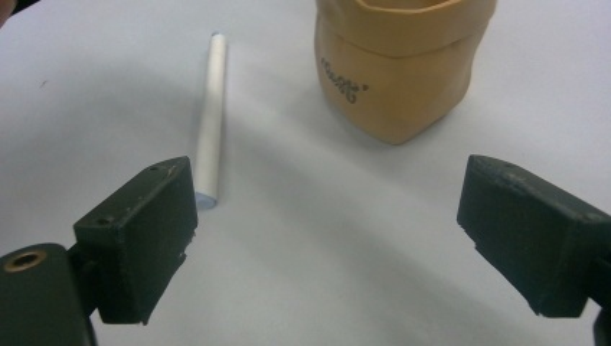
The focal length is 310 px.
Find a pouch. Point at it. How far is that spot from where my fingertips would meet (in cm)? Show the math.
Where the fingertips would meet: at (329, 197), depth ~ 11.2 cm
Pouch: at (395, 46), depth ~ 11.8 cm
Ahead = object depth - fingertip depth = 11.8 - 11.2 = 0.6 cm
Right of the fingertips ~ 2.6 cm
Down from the fingertips ~ -5.6 cm
Distance = sqrt(ahead**2 + right**2 + down**2) = sqrt(0.6**2 + 2.6**2 + (-5.6)**2) = 6.2 cm
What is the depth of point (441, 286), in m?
0.128
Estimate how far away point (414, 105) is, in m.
0.142
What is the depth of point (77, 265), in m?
0.065
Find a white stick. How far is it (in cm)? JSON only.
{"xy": [211, 126], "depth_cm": 19.1}
